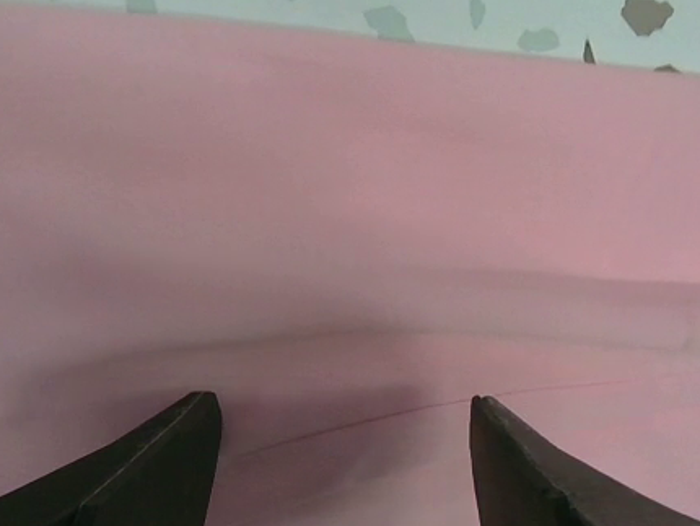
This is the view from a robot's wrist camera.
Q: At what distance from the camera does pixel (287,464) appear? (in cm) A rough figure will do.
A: 16 centimetres
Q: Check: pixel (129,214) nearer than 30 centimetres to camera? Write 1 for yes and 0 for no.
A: 1
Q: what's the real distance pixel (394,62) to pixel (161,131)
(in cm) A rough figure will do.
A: 6 centimetres
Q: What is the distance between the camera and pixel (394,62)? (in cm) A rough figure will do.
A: 17 centimetres
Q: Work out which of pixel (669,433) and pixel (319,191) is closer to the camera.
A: Pixel (319,191)
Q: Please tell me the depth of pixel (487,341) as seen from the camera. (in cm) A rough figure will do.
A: 18 centimetres
